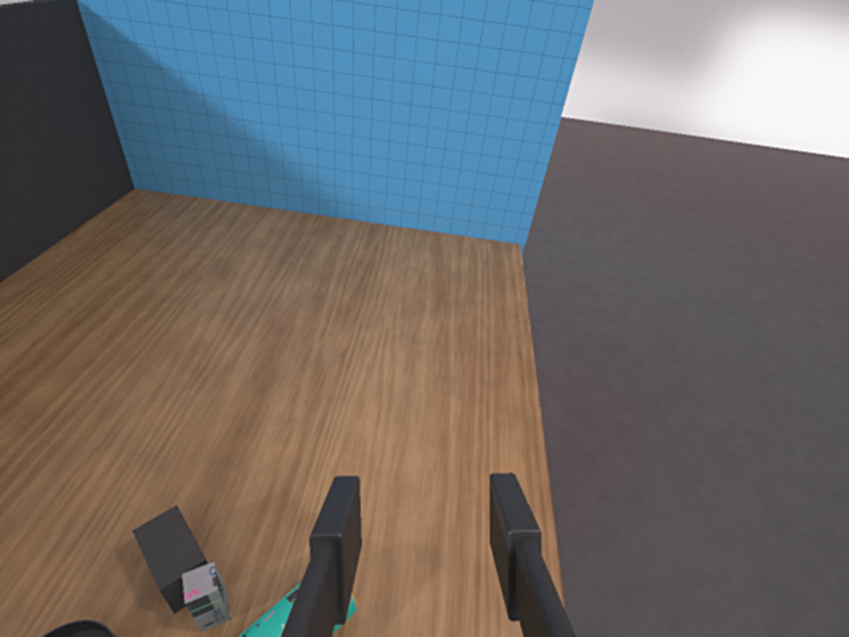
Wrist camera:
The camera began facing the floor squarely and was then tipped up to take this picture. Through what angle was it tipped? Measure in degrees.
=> 51
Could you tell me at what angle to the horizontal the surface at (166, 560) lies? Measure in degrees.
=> 0
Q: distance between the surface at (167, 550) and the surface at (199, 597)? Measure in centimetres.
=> 6.5
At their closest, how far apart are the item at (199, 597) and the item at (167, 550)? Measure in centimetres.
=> 0.6
